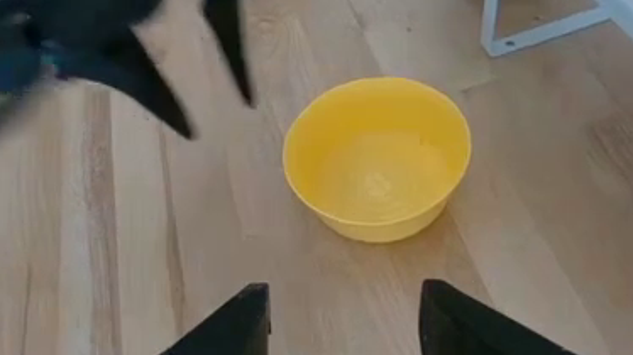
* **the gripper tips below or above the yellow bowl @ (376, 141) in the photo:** below
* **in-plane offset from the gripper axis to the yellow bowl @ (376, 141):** 53 mm right / 38 mm down
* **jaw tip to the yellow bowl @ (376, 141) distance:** 305 mm
